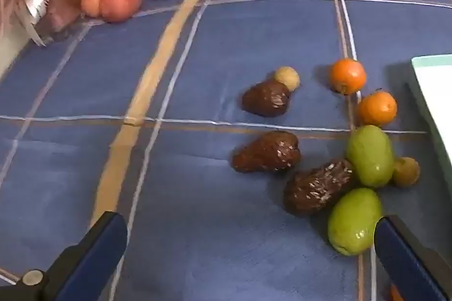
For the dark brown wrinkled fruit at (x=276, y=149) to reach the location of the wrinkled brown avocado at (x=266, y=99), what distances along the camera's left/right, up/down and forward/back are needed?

0.6 cm to the left, then 4.5 cm up, then 3.8 cm forward

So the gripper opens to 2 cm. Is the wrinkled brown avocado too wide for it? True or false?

true

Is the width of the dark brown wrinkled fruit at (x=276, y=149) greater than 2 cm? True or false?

true

